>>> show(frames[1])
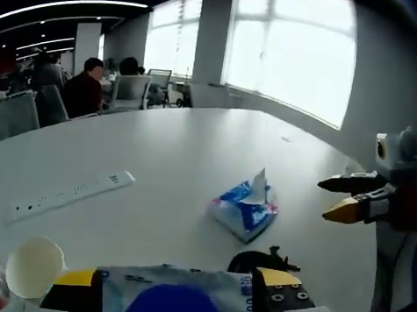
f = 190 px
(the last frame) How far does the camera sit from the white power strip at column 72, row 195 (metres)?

0.304

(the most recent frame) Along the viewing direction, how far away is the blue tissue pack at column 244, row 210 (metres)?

0.307

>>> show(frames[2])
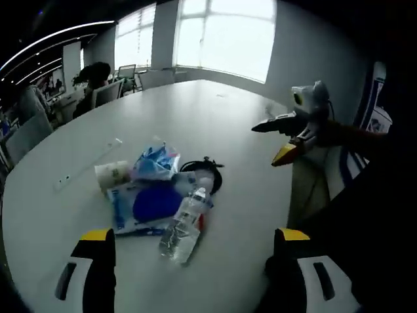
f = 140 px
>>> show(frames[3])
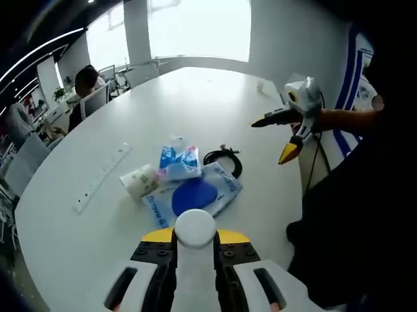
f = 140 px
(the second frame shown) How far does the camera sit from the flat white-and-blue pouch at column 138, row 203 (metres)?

0.277

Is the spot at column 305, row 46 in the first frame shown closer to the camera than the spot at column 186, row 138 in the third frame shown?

no

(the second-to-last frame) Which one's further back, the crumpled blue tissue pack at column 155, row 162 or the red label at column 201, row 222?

crumpled blue tissue pack

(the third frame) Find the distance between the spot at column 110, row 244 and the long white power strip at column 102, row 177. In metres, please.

0.243

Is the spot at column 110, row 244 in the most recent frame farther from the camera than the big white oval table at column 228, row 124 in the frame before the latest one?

no

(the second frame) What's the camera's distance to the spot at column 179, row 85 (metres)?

1.144

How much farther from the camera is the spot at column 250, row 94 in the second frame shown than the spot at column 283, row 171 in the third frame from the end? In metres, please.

0.624

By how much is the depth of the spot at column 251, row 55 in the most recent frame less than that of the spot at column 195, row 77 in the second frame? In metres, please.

0.850

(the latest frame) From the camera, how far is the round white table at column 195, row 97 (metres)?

0.729

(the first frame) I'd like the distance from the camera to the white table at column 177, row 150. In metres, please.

0.538

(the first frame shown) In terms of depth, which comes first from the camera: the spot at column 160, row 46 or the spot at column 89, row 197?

spot at column 89, row 197

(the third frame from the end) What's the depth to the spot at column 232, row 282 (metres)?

0.195

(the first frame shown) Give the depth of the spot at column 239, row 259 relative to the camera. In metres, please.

0.246

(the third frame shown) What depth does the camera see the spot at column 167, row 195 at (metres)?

0.326

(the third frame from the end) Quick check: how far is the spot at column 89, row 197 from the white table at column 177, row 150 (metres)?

0.287

